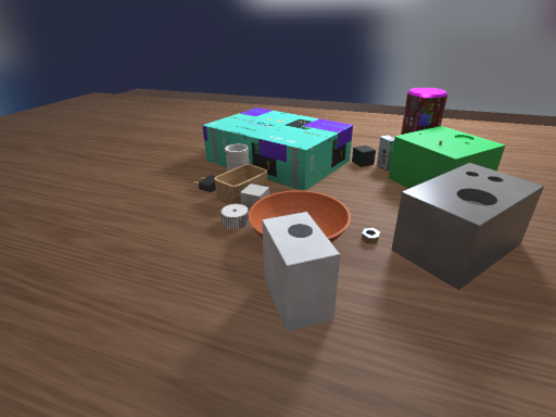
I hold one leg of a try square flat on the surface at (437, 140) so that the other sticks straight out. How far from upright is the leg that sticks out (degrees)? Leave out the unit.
3
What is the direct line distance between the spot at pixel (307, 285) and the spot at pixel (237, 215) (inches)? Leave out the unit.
7
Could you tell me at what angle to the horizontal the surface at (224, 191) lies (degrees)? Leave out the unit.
90
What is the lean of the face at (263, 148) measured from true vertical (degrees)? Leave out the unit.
0
